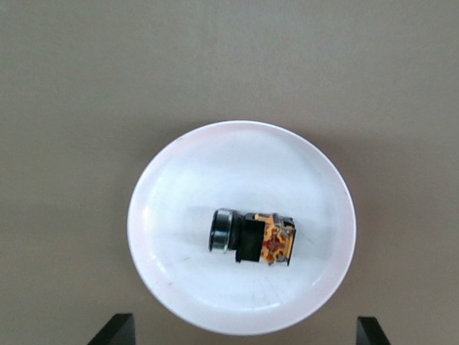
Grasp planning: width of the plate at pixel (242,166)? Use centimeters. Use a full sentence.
The physical width of the plate at pixel (242,166) comes out to 18.5 centimeters.
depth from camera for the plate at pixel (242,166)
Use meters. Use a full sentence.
Along the camera's viewing axis, the plate at pixel (242,166) is 0.311 meters out.
